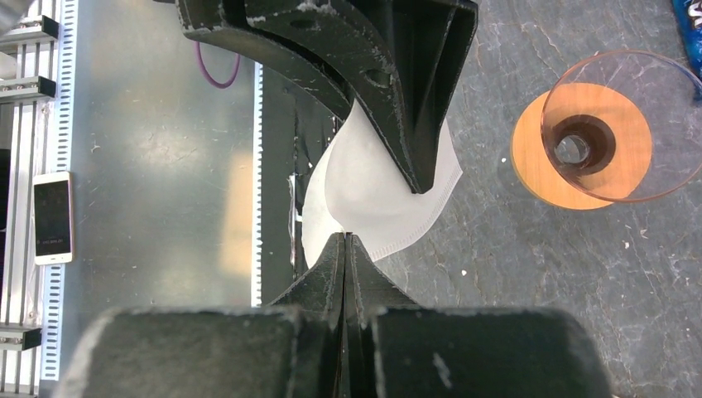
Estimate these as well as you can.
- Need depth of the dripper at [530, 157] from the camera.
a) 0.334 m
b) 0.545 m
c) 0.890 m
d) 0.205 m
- a)
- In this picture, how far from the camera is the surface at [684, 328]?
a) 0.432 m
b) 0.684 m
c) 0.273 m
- a)
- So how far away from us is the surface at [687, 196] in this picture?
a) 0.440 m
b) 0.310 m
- a)
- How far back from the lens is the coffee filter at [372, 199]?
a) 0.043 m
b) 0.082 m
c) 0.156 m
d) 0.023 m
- c)
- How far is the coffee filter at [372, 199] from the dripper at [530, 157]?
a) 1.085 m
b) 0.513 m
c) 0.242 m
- c)
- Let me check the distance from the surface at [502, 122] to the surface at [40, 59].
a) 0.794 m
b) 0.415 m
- a)
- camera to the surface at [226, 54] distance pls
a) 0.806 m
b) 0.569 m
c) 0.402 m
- b)
